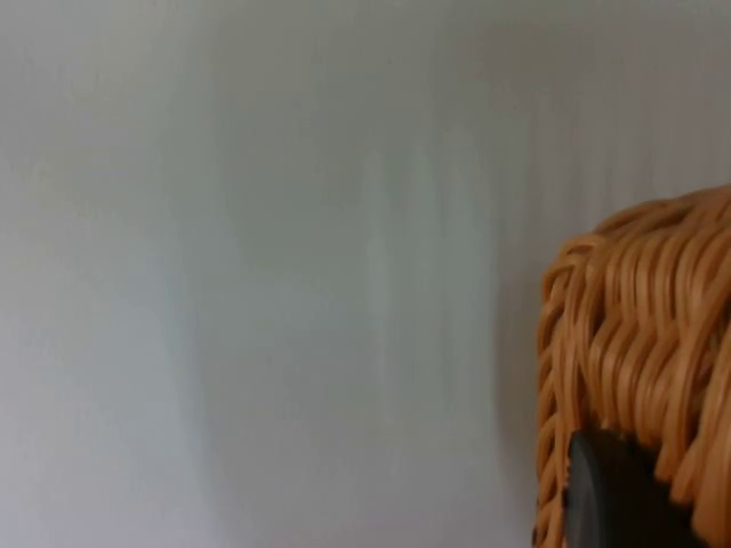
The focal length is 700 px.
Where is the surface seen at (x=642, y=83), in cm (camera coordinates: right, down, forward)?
(8.7, -6.4, 22.5)

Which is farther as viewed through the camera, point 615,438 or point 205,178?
point 205,178

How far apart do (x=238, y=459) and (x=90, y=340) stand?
56mm

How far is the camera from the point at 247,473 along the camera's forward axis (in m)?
0.210

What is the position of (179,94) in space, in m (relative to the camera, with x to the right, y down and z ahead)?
(-0.047, -0.048, 0.174)

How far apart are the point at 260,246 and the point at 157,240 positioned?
2.7 cm

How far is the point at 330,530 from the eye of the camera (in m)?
0.228

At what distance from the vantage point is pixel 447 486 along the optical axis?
0.240 meters

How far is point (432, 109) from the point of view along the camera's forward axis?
200 millimetres

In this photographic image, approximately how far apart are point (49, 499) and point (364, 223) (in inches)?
4.50

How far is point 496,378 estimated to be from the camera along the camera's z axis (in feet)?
0.773

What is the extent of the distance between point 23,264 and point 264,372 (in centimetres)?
6.9

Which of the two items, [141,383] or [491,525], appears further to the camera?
[491,525]

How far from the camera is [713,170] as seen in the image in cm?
24.5

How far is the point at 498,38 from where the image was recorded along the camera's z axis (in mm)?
202

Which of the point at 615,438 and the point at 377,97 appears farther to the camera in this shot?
the point at 377,97

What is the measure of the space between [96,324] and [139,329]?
1.1 centimetres

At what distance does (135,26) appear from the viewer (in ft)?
0.547

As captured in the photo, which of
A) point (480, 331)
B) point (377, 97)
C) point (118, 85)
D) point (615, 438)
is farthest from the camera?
point (480, 331)

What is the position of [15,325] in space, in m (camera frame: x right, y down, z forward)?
(-0.088, 0.010, 0.175)

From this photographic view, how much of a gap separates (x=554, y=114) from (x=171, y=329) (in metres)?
0.130

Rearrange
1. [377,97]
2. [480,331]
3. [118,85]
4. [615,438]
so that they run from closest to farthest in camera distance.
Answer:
[615,438] → [118,85] → [377,97] → [480,331]

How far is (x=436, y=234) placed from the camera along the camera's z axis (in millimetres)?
212
